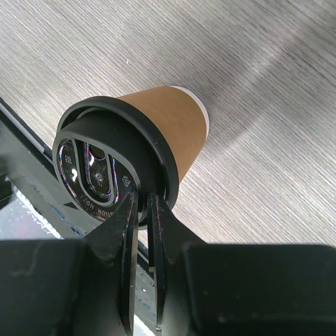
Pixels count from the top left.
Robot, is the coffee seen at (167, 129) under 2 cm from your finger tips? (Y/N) N
